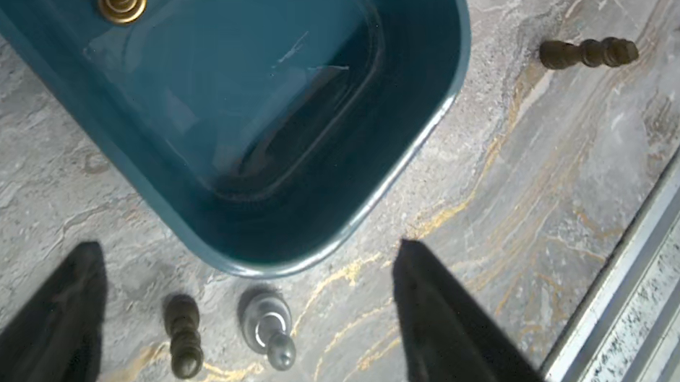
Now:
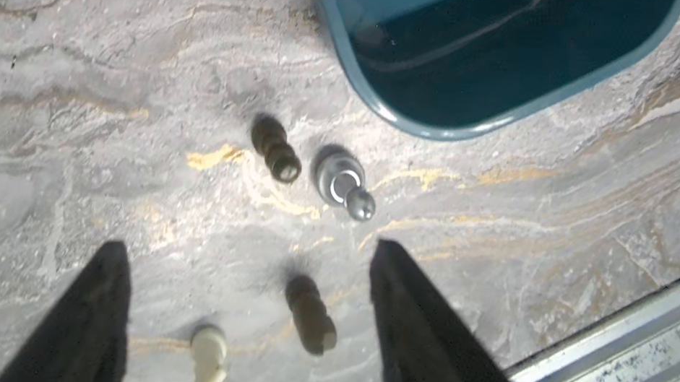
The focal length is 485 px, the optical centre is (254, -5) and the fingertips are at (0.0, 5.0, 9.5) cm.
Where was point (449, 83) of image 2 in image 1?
[327, 179]
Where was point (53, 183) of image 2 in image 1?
out of view
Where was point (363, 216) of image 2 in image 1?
[286, 363]
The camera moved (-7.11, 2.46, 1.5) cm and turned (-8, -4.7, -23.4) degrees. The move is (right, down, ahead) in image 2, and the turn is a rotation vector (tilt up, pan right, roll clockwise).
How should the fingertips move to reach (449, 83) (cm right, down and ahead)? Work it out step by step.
In image 1: (327, 179)
Lens distortion: small
With the camera's turn undone = (327, 179) rotated by (8, 4.7, 23.4) degrees = (299, 129)
Parallax in x = 299 - 449 = -150 px
Pixels from centre = 299 - 254 = 45 px
Depth = (focal length · move right - pixels from centre · move ahead) / parallax = (485 · (-7.11) - 45 · 1.5) / (-150) = (-3448.35 - 67.5) / (-150) = -3515.85 / (-150) = 23.4 cm
Right of the camera ≈ 9.5 cm
Down from the camera ≈ 4.0 cm
Offset = (right, down, depth) - fingertips = (9.5, 4.0, 23.4) - (0.0, 5.0, 9.5) = (9.5, -1.0, 13.9) cm
Between the fingers? no
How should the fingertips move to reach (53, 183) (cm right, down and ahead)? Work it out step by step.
In image 1: out of view, so can't triangulate
Estimated depth ≈ 22.8 cm
Right of the camera ≈ -9.4 cm
Down from the camera ≈ 8.3 cm
Offset = (right, down, depth) - fingertips = (-9.4, 8.3, 22.8) - (0.0, 5.0, 9.5) = (-9.4, 3.3, 13.3) cm
Between the fingers? no
